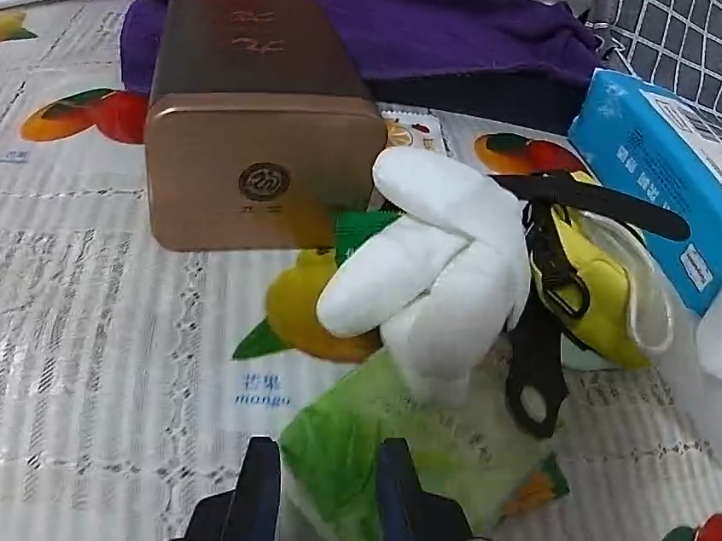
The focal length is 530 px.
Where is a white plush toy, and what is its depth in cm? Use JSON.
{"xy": [445, 276], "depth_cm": 13.4}
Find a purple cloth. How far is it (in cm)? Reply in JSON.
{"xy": [403, 22], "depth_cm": 37.7}
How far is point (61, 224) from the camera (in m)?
0.193
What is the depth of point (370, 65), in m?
0.262
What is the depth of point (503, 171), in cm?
26.9
